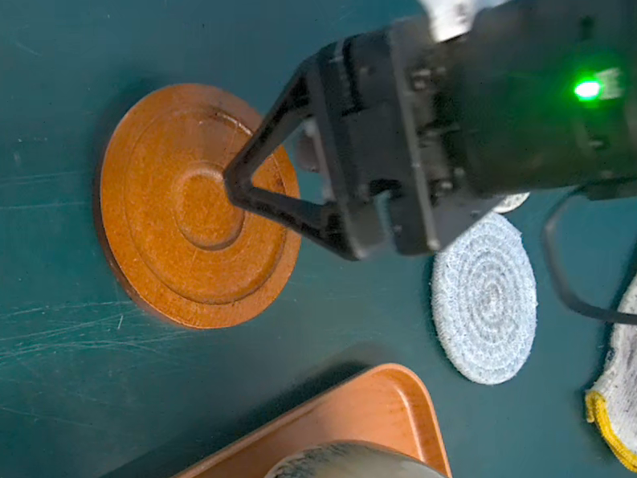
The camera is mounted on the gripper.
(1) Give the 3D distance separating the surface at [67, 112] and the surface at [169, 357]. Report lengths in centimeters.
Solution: roughly 11.1cm
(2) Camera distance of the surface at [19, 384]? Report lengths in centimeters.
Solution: roughly 19.3cm
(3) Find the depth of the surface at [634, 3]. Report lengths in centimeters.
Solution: roughly 16.3cm
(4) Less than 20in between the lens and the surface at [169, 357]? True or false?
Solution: true
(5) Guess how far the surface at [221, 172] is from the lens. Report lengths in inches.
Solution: roughly 10.3in
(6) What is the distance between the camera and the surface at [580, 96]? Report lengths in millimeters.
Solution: roughly 167mm
